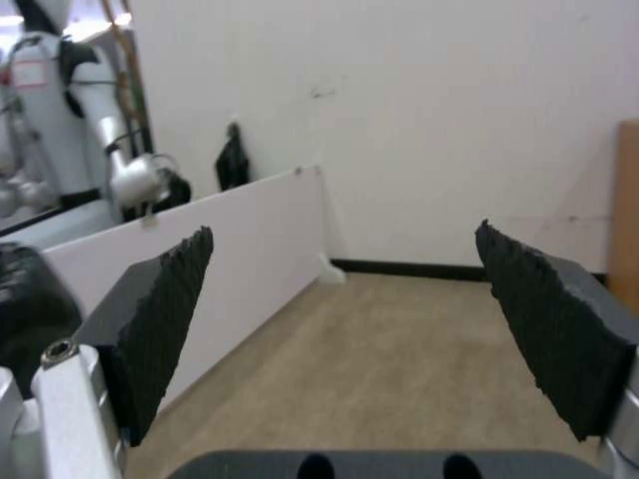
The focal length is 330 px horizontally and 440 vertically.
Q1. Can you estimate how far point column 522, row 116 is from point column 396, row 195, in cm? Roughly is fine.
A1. 50 centimeters.

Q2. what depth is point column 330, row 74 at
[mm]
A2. 1455 millimeters.

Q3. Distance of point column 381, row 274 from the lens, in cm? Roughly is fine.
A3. 149 centimeters.

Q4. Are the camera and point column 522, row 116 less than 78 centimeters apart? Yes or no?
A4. No.

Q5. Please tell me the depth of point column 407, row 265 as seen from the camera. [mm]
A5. 1420 millimeters.

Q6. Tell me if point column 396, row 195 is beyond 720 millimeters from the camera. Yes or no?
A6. Yes.

